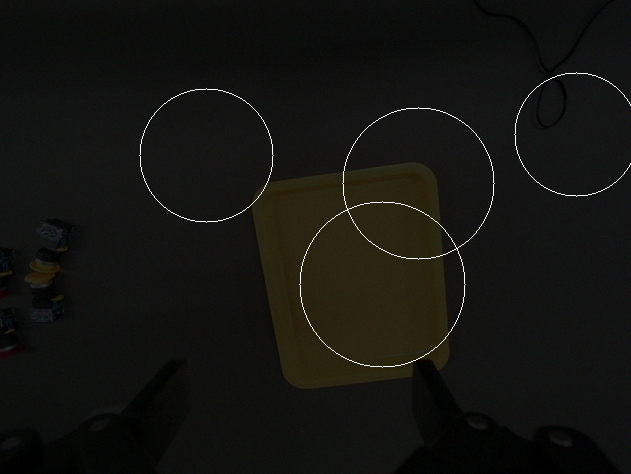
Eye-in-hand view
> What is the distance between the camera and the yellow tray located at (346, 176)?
The camera is separated from the yellow tray located at (346, 176) by 53.6 centimeters.
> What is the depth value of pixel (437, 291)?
The camera is separated from pixel (437, 291) by 57.6 centimeters.
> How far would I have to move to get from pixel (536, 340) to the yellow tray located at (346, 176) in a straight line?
The straight-line distance between pixel (536, 340) and the yellow tray located at (346, 176) is 41.5 centimeters.
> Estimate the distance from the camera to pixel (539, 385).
The z-distance from the camera to pixel (539, 385) is 63.7 centimeters.
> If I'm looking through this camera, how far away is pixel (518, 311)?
Pixel (518, 311) has a depth from the camera of 60.9 centimeters.
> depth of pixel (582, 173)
The distance between the lens and pixel (582, 173) is 55.8 centimeters.
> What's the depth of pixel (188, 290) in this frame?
Judging by eye, pixel (188, 290) is 61.4 centimeters from the camera.
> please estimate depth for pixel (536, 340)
In camera coordinates, pixel (536, 340) has a depth of 61.9 centimeters.
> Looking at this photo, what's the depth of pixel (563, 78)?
Seen from the camera, pixel (563, 78) lies at a depth of 53.1 centimeters.
